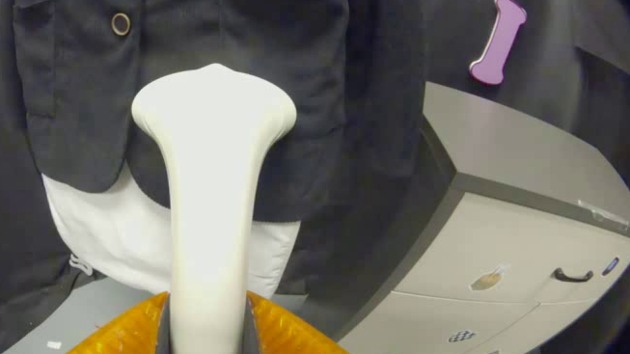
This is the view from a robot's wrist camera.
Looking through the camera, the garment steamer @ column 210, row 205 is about 124 millimetres away.
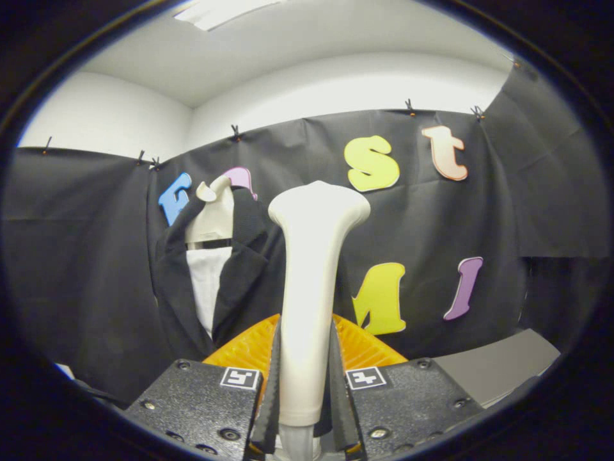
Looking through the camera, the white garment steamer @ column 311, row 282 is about 124 millimetres away.
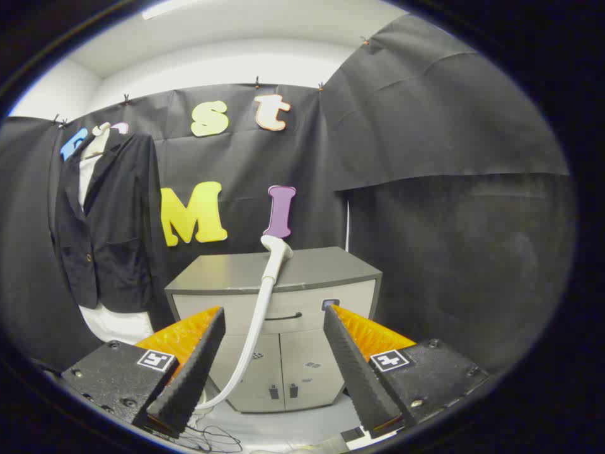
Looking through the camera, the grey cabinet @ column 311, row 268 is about 522 millimetres away.
